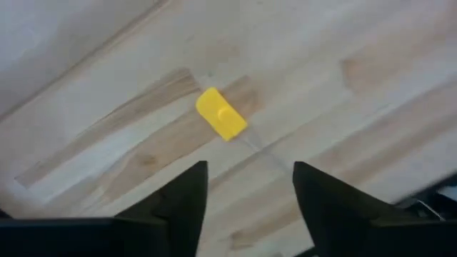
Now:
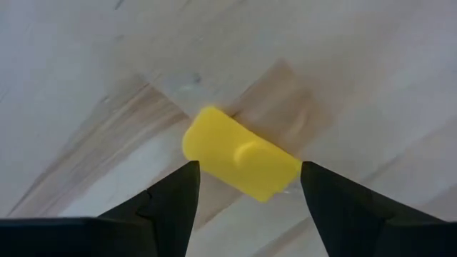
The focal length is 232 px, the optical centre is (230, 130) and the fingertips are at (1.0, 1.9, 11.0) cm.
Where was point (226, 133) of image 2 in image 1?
[216, 101]
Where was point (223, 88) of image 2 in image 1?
[219, 80]
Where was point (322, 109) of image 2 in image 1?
[261, 99]
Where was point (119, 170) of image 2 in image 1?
[162, 110]
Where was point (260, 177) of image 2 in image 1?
[228, 126]
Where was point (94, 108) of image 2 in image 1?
[162, 77]
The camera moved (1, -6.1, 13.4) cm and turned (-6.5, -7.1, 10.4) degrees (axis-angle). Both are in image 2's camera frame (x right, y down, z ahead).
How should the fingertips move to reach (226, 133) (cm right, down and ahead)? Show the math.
Match in image 1: (216, 101)
Lens distortion: small
With the camera's turn undone = (216, 101) rotated by (6.5, 7.1, -10.4) degrees = (237, 74)
Disparity in y = 74 - 133 = -59 px
Pixels from centre = 74 - 130 = -56 px
Depth = (focal length * move down - pixels from centre * move ahead) / disparity = (232 * (-6.1) - (-56) * 13.4) / (-59) = (-1415.2 - (-750.4)) / (-59) = -664.8 / (-59) = 11.3 cm
Right of the camera = (x - centre x) * depth / focal length = (226 - 230) * 11.3 / 232 = -0.2 cm
Down from the camera = (y - centre y) * depth / focal length = (133 - 130) * 11.3 / 232 = 0.1 cm
From the fingertips = (right, down, depth) - fingertips = (-0.2, 0.1, 11.3) - (1.0, 1.9, 11.0) = (-1.2, -1.8, 0.3) cm
Between the fingers? maybe
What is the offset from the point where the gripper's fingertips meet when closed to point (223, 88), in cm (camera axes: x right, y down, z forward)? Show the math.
Match in image 1: (219, 80)
Lens distortion: small
With the camera's turn undone = (219, 80) rotated by (6.5, 7.1, -10.4) degrees = (236, 52)
Disparity in y = 52 - 88 = -36 px
Pixels from centre = 52 - 130 = -78 px
Depth = (focal length * move down - pixels from centre * move ahead) / disparity = (232 * (-6.1) - (-78) * 13.4) / (-36) = (-1415.2 - (-1045.2)) / (-36) = -370 / (-36) = 10.3 cm
Right of the camera = (x - centre x) * depth / focal length = (223 - 230) * 10.3 / 232 = -0.3 cm
Down from the camera = (y - centre y) * depth / focal length = (88 - 130) * 10.3 / 232 = -1.9 cm
From the fingertips = (right, down, depth) - fingertips = (-0.3, -1.9, 10.3) - (1.0, 1.9, 11.0) = (-1.3, -3.8, -0.7) cm
Between the fingers? no
